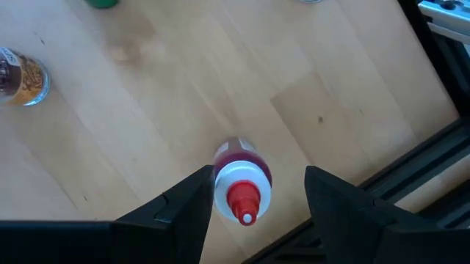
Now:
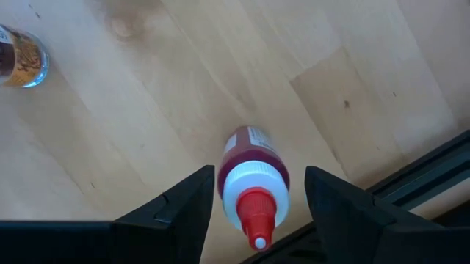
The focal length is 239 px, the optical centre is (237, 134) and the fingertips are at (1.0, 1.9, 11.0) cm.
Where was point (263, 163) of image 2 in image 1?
[250, 163]
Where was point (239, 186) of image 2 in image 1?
[229, 179]
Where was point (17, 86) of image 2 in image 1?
[19, 104]
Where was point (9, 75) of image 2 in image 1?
[14, 94]
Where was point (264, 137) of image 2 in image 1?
[250, 146]
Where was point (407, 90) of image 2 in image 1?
[372, 107]
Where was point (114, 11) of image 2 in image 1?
[113, 39]
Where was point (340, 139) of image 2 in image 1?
[316, 150]
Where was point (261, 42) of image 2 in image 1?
[243, 66]
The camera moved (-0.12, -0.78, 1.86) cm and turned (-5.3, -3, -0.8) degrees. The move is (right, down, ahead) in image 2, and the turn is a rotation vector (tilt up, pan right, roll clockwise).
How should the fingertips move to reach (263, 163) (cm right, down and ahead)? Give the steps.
Same point in image 1: (250, 163)
Lens distortion: small
Without the rotation = (250, 163) rotated by (5.3, 3, 0.8) degrees = (262, 141)
Parallax in y = 141 - 163 = -22 px
Pixels from centre = 141 - 134 = 7 px
Depth = (focal length * move down - pixels from centre * move ahead) / parallax = (239 * (-0.78) - 7 * 1.86) / (-22) = (-186.42 - 13.02) / (-22) = -199.44 / (-22) = 9.1 cm
Right of the camera = (x - centre x) * depth / focal length = (263 - 237) * 9.1 / 239 = 1.0 cm
Down from the camera = (y - centre y) * depth / focal length = (163 - 134) * 9.1 / 239 = 1.1 cm
From the fingertips = (right, down, depth) - fingertips = (1.0, 1.1, 9.1) - (1.0, 1.9, 11.0) = (0.0, -0.8, -1.9) cm
If I closed now, would that point be between the fingertips? maybe
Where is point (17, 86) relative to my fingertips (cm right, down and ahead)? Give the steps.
Same point in image 1: (19, 104)
Lens distortion: small
Without the rotation = (19, 104) rotated by (5.3, 3, 0.8) degrees = (38, 80)
Parallax in x = 38 - 17 = 21 px
Pixels from centre = 38 - 237 = -199 px
Depth = (focal length * move right - pixels from centre * move ahead) / parallax = (239 * (-0.12) - (-199) * 1.86) / 21 = (-28.68 - (-370.14)) / 21 = 341.46 / 21 = 16.3 cm
Right of the camera: about -15.2 cm
Down from the camera: about -3.3 cm
From the fingertips = (right, down, depth) - fingertips = (-15.2, -3.3, 16.3) - (1.0, 1.9, 11.0) = (-16.2, -5.2, 5.3) cm
If I closed now, would that point be between the fingertips? no
